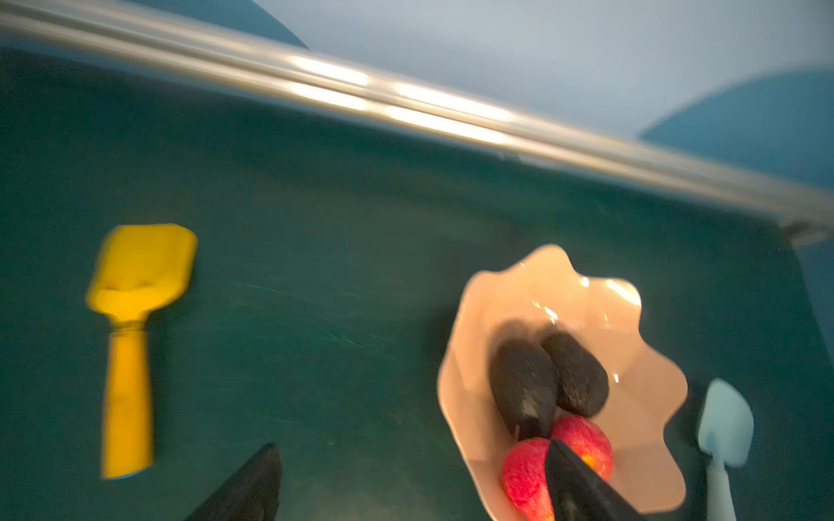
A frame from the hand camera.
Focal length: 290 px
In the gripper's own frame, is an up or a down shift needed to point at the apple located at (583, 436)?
down

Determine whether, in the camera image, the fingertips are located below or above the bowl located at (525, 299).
Below.

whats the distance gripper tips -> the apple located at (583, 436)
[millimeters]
219

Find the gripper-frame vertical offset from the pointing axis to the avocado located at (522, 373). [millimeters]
down by 101

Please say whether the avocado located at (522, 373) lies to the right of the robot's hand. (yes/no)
Yes.

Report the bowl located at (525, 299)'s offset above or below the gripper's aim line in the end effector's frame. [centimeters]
down by 7.4

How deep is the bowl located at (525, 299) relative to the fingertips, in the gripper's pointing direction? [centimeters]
19.2

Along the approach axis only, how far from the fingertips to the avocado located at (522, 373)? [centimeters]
12.5

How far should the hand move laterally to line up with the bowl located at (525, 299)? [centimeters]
right by 11.5

